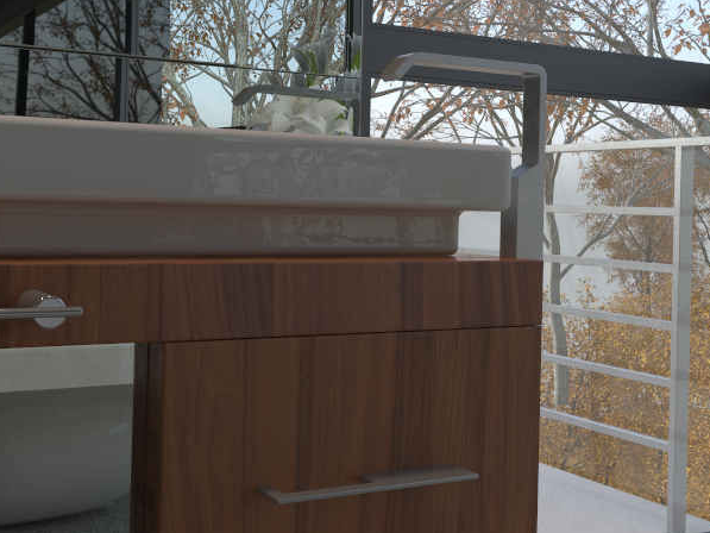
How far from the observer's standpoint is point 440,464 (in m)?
1.30

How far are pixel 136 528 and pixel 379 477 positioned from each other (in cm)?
28

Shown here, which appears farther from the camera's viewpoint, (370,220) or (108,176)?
(370,220)

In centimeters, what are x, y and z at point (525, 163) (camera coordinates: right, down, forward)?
(26, -16, 161)

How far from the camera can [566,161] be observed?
4.48 metres

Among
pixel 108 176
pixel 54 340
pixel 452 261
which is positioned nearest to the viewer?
pixel 54 340

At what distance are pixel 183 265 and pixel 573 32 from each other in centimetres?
1327

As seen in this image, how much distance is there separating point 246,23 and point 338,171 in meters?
0.48

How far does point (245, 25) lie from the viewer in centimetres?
163

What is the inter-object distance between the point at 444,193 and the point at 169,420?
46 centimetres

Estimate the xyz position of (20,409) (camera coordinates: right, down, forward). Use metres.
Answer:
(-0.34, 0.15, 1.08)

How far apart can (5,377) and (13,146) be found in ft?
0.77

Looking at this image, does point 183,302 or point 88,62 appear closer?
point 183,302

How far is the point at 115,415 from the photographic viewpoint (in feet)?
3.73

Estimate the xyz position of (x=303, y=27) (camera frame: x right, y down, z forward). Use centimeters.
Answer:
(-8, -38, 168)

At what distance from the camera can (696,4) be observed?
15.2 feet

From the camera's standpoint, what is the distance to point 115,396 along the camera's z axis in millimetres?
1135

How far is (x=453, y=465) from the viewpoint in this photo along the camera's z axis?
129cm

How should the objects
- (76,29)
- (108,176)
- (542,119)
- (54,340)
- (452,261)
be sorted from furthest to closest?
(542,119) > (76,29) > (452,261) > (108,176) > (54,340)

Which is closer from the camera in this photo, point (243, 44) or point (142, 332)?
point (142, 332)

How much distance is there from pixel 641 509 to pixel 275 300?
6.25 m

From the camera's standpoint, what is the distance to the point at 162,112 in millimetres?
1570

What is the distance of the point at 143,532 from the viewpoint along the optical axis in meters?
1.16
